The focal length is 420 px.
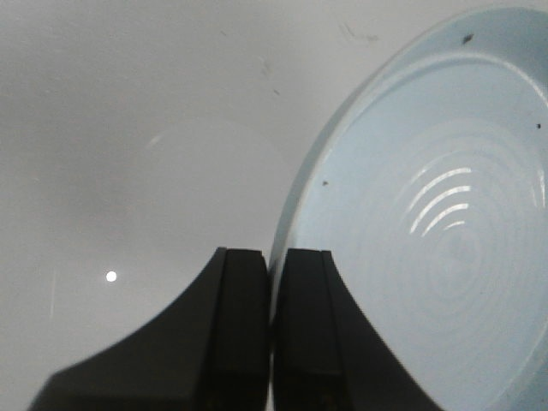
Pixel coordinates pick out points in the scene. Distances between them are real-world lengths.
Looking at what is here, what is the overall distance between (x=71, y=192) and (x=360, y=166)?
16.9cm

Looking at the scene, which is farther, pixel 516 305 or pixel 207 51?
pixel 207 51

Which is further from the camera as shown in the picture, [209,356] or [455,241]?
[455,241]

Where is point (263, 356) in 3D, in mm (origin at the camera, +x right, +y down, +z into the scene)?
(-2, 31, 76)

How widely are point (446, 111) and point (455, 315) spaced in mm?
82

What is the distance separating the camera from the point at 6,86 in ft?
0.714

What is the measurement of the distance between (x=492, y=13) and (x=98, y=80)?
197mm

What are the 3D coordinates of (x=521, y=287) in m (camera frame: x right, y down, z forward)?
(0.107, 0.044, 0.184)

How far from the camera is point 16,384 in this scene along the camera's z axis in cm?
22.3

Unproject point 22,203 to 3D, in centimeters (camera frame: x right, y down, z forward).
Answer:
(-13.2, 0.9, 22.2)

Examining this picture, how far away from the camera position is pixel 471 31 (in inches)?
5.52

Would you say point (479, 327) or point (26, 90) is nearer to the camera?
point (479, 327)

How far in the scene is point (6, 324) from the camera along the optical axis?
22.0cm

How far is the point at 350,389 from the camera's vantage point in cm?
6.8

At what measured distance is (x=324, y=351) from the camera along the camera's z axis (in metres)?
0.077

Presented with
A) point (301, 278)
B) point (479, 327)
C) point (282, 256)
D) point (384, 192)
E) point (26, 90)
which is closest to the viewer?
point (301, 278)

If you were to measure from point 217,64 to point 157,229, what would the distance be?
0.361 ft

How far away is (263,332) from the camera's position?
82mm

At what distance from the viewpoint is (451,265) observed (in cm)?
16.4

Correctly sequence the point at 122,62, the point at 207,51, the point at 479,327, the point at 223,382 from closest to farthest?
the point at 223,382 → the point at 479,327 → the point at 122,62 → the point at 207,51

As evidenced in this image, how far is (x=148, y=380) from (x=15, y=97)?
0.208 metres

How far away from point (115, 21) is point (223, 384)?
0.742ft

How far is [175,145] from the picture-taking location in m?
0.257
